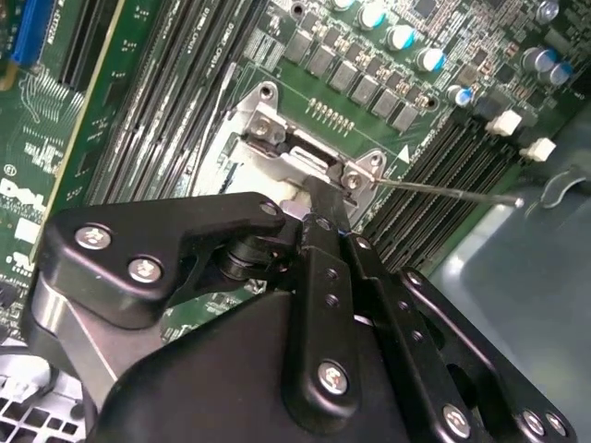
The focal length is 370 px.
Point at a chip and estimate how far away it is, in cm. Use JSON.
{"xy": [366, 88], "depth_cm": 14.6}
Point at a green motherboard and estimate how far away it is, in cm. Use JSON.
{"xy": [117, 101], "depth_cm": 14.4}
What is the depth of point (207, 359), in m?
0.063
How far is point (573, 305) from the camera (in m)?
0.128
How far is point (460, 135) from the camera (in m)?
0.157
